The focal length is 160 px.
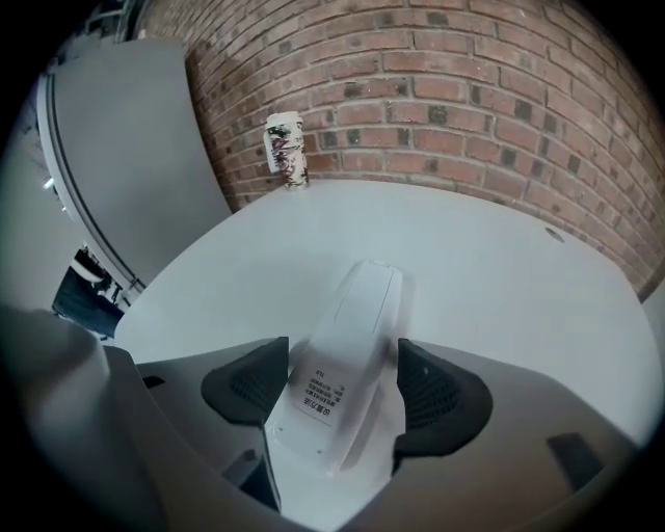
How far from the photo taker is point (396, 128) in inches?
10.64

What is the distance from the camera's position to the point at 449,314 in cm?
12.0

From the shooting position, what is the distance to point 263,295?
154 mm

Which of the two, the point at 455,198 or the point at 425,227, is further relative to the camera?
the point at 455,198

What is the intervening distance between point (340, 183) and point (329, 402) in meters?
0.423

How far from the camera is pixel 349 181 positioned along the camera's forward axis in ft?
1.271

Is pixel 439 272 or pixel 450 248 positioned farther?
pixel 450 248

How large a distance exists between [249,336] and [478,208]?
0.425 m

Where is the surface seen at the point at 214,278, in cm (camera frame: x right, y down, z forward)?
(-16.9, 1.9, 17.7)

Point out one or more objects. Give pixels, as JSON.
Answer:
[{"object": "remote", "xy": [351, 333]}]

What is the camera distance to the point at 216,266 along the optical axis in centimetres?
19.4

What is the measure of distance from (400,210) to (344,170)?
232 mm

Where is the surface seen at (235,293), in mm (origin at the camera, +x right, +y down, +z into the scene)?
(-120, 33, 158)

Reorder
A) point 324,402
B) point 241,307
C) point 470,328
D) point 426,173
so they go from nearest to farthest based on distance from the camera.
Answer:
1. point 324,402
2. point 470,328
3. point 241,307
4. point 426,173

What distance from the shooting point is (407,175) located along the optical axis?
0.334m

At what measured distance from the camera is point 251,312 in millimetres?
140

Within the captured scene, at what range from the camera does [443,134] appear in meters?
0.238

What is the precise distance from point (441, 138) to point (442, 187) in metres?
0.113
